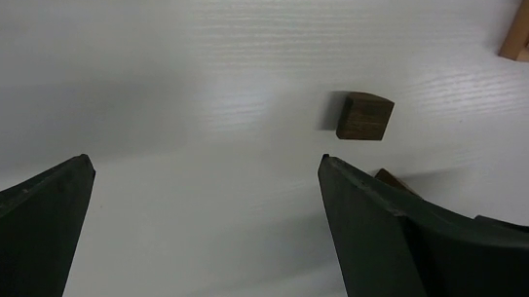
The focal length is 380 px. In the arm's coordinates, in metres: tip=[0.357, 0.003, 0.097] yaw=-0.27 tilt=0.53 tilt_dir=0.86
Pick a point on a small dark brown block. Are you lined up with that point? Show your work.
Small dark brown block: at (364, 117)
Where the gripper would land: (172, 91)
Gap right in the image ≈ 0.127 m
Gap up in the image ≈ -0.026 m
Image right, in the arm's axes = (cos(yaw), sin(yaw)) = (cos(-0.27), sin(-0.27)) = (0.964, -0.267)
Image up, in the arm's axes = (-sin(yaw), cos(yaw)) = (0.267, 0.964)
Move = gap right × image right + gap up × image up = 0.127 × (0.964, -0.267) + (-0.026) × (0.267, 0.964) = (0.115, -0.059) m
Goal = tip + move = (0.357, 0.003) + (0.115, -0.059) = (0.472, -0.056) m
Distance to move = √(0.115² + (-0.059)²) = 0.129 m
Lined up (within 0.02 m)? 0.129 ≥ 0.02, so no
